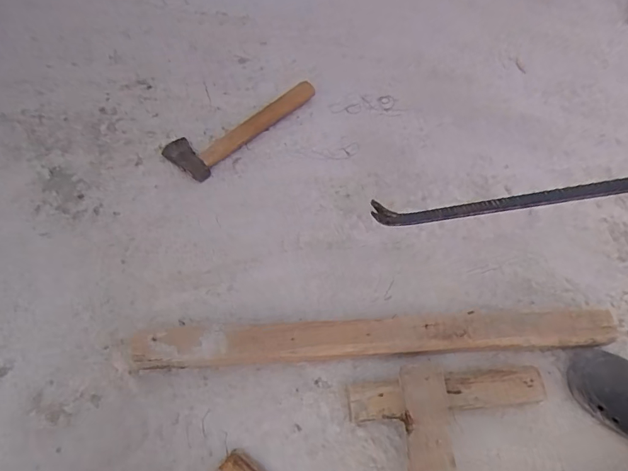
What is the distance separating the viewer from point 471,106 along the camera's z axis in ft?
3.299

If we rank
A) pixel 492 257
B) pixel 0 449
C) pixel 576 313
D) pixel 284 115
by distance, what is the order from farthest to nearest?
pixel 284 115 > pixel 492 257 > pixel 576 313 > pixel 0 449

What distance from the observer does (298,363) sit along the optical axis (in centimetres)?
73.2

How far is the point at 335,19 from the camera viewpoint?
3.618 ft

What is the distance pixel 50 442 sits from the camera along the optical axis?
67.3cm

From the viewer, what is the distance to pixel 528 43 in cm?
110.3

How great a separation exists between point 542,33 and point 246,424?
110.6cm

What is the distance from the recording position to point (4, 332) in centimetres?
74.8

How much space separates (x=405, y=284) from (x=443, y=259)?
8.9 centimetres

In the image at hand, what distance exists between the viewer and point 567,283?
0.814 metres

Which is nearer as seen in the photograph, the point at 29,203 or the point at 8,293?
the point at 8,293

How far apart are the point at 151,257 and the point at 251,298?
0.201 meters

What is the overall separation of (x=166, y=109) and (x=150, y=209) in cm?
25.2

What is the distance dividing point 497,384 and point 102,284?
0.670m

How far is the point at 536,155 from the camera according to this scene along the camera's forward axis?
37.34 inches

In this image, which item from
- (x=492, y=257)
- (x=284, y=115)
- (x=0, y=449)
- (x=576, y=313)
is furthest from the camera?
(x=284, y=115)

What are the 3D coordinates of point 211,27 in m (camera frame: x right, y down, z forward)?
(-0.247, -0.503, 1.102)

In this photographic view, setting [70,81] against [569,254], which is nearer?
[569,254]

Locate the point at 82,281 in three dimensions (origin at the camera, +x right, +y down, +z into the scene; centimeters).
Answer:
(-40.5, 8.0, 79.6)

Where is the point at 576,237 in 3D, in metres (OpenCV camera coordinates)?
(0.490, 0.004, 0.851)

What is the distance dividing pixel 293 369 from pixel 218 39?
0.795 m

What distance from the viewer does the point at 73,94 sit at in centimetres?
100.2

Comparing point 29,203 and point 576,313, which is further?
point 29,203
